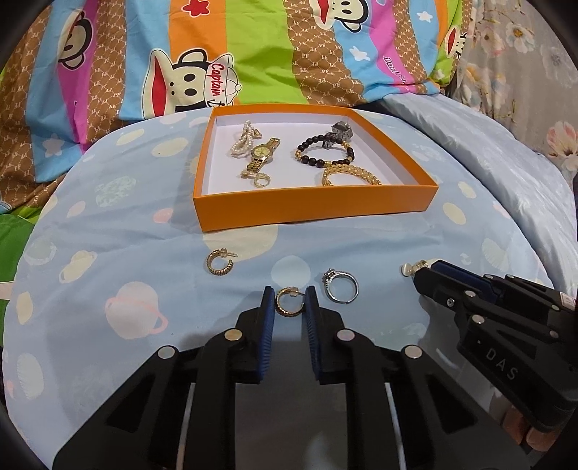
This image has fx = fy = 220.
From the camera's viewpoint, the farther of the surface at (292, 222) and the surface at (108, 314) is the surface at (292, 222).
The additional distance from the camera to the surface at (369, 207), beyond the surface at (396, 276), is 2.9 centimetres.
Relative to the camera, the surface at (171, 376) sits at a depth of 5.0 centimetres.
